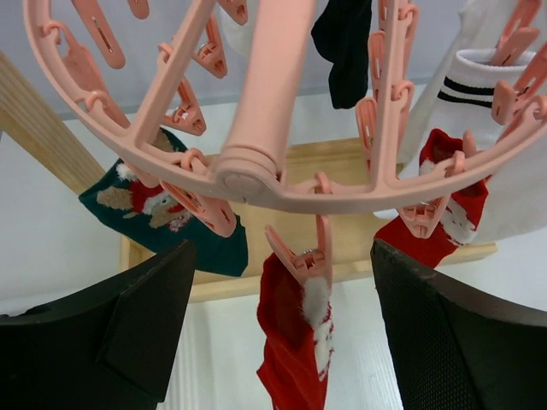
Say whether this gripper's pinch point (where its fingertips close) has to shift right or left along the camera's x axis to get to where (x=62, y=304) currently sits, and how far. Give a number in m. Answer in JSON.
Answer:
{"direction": "left", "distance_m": 0.053}

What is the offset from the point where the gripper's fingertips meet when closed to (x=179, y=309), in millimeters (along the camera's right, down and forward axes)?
(-39, 21, -20)

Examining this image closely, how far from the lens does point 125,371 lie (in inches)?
3.41

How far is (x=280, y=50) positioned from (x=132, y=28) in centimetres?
52.5

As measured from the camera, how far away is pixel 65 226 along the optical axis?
22.44 inches

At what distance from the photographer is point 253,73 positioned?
140mm

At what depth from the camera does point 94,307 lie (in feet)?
0.247

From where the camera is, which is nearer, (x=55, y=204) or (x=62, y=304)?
(x=62, y=304)

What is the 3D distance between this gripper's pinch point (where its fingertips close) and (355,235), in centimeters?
43.5

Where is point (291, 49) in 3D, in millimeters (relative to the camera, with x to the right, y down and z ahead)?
(6, -67, 144)

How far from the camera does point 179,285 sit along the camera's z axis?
12.9 centimetres

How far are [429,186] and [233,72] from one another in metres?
0.593

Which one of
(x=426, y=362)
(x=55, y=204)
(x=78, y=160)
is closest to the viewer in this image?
(x=426, y=362)

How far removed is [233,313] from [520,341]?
49.0 cm

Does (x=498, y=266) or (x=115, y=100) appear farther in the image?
(x=115, y=100)

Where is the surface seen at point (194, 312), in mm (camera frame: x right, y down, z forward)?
(-128, 164, 511)

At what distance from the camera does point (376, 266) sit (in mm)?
142

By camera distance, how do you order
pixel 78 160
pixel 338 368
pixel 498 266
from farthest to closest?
pixel 498 266
pixel 338 368
pixel 78 160

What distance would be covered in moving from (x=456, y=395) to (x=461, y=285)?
29mm

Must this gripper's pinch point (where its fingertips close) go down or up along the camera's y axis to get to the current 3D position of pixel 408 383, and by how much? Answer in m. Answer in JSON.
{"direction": "down", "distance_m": 0.037}

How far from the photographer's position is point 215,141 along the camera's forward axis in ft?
2.139

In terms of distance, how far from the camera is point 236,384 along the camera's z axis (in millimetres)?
469

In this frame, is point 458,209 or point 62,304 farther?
point 458,209

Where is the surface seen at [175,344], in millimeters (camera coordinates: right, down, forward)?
(-39, 53, 126)

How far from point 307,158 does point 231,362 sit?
0.358 metres

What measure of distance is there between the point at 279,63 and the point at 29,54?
2.080 ft

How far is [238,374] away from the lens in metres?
0.474
